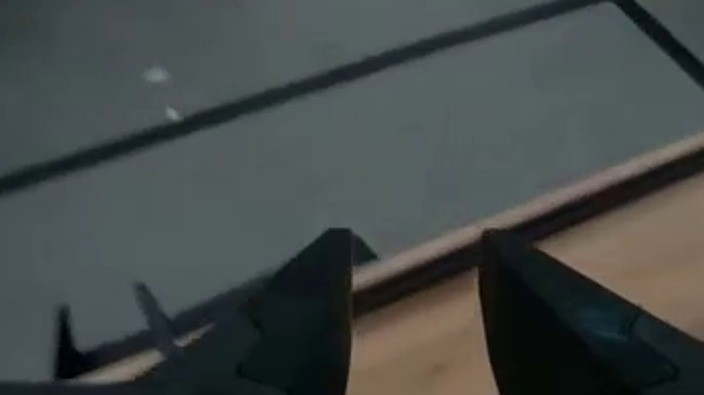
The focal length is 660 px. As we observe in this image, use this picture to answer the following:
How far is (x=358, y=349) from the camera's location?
526 millimetres

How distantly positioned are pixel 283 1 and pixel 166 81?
491 mm

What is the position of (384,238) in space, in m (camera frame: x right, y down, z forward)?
(0.079, 0.098, 1.597)

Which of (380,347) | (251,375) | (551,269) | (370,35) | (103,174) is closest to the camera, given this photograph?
(251,375)

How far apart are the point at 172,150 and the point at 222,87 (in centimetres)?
25.9

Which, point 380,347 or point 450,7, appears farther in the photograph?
point 450,7

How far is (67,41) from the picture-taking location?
2.060m

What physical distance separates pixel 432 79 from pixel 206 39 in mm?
725

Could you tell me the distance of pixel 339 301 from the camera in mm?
84

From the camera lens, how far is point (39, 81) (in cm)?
195.7

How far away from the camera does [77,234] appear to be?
164.5cm

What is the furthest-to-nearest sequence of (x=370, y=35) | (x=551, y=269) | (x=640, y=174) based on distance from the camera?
1. (x=370, y=35)
2. (x=640, y=174)
3. (x=551, y=269)

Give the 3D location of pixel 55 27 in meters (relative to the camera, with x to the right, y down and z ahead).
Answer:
(-0.963, -0.555, 2.100)

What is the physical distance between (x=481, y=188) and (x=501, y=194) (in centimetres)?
5.3

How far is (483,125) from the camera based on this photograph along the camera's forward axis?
1789mm

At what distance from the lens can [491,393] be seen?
0.505m

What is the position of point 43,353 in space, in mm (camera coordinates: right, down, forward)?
(-678, 342, 1471)

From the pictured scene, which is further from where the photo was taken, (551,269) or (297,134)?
(297,134)

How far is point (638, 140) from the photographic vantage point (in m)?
1.742

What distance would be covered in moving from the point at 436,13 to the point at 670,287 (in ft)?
5.455

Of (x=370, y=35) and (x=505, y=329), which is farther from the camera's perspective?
(x=370, y=35)

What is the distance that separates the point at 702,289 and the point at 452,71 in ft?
4.707

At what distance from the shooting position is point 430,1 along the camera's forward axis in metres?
2.113
